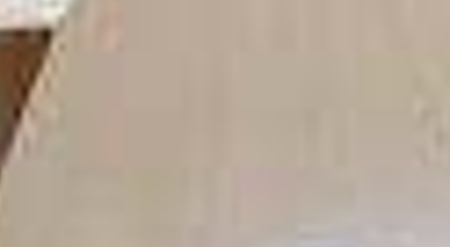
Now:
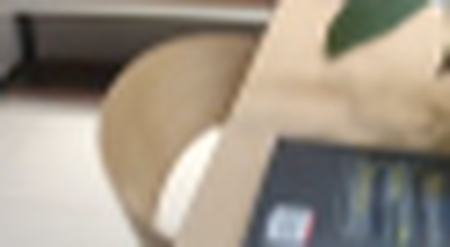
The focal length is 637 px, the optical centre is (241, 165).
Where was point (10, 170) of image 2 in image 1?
out of view
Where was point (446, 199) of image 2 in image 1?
out of view
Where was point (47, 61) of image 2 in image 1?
out of view
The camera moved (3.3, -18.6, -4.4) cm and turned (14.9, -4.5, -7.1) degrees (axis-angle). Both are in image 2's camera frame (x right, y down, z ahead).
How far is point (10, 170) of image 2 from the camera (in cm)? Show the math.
Same point in image 1: out of view, so can't triangulate
Depth by eye: about 201.2 cm
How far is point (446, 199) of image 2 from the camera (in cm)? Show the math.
Same point in image 1: out of view, so can't triangulate
Depth by eye: about 56.0 cm
